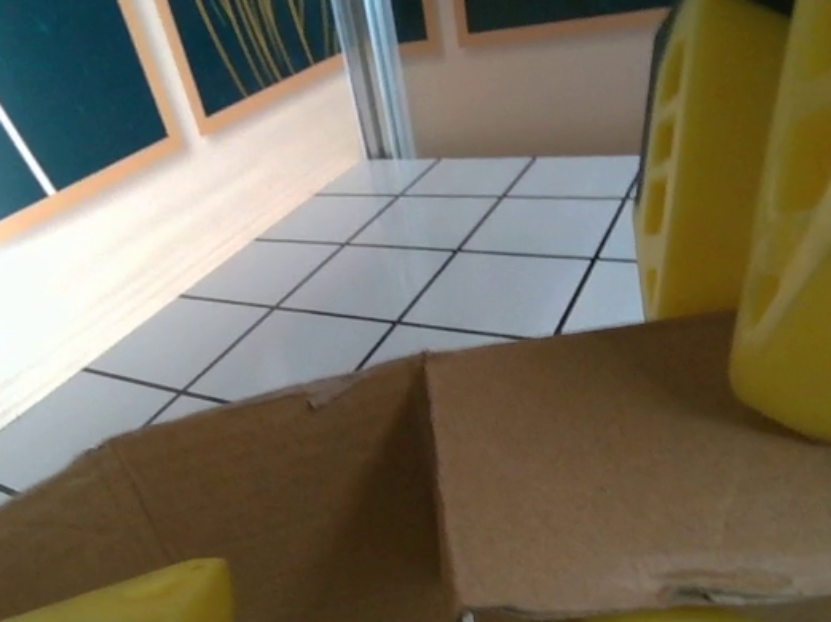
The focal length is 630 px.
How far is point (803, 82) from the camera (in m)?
0.07
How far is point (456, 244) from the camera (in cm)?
48.1
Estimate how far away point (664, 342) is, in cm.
9.1
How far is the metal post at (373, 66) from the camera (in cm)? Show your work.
True size ≈ 5.4 cm
Edges: (348, 72), (400, 61)
Size in pixels = sqrt((400 - 348)^2 + (72 - 61)^2) = 53 px
Distance from the camera = focal length * true size / size in pixels = 630 * 5.4 / 53 = 64.2 cm
